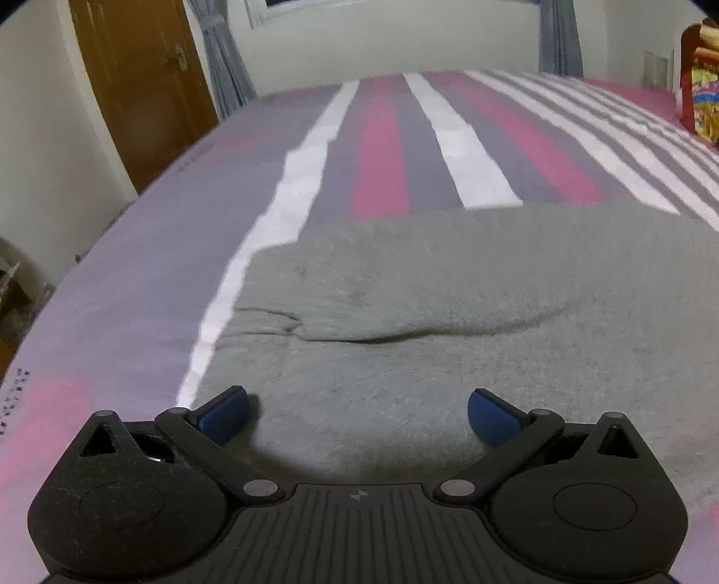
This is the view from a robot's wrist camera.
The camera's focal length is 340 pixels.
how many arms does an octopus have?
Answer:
eight
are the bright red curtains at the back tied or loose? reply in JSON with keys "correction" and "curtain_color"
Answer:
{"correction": "the curtains aren't bright red", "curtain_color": "grey-blue"}
How far apart are the bed sheet at (391, 148) and the wooden door at (139, 86) in real space, point to point? No need to be exact.
Answer:
206 centimetres
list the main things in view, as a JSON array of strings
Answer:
["bed", "striped sheet", "blanket", "door", "curtains", "gripper"]
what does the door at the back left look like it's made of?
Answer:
brown wood
